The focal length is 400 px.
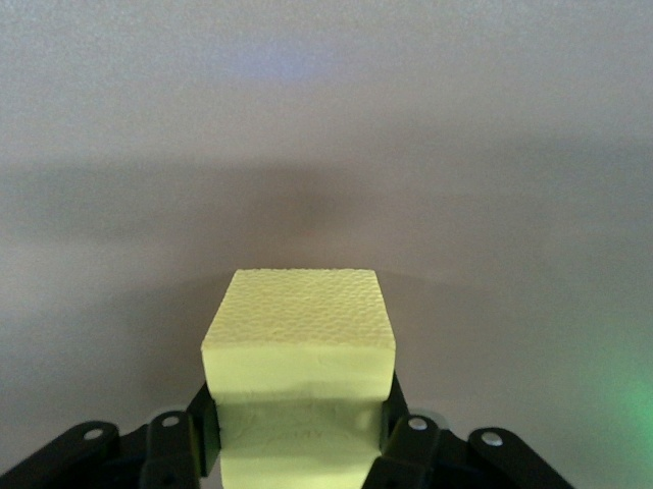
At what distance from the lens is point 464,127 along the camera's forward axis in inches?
5.90

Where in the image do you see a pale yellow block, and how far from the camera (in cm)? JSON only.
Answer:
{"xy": [299, 325], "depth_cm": 12.5}

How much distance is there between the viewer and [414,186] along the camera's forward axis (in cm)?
15.8

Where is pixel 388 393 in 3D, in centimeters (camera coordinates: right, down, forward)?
(1.9, 4.7, 12.8)

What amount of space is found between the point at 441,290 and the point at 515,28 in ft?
0.346

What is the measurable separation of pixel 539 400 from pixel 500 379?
28 millimetres

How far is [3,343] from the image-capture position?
179mm

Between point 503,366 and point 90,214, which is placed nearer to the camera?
point 90,214

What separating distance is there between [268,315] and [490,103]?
11.2 cm

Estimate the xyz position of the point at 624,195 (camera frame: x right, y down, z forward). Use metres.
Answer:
(0.123, -0.022, 0.163)

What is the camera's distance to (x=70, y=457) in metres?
0.096

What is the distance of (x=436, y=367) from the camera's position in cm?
19.5

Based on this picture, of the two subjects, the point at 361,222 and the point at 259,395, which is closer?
the point at 259,395

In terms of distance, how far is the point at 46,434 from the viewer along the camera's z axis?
0.201 metres

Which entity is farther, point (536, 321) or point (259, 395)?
point (536, 321)

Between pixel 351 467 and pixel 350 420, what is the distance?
0.021 metres

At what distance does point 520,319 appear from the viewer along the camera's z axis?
0.608 ft

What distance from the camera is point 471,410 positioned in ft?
0.678
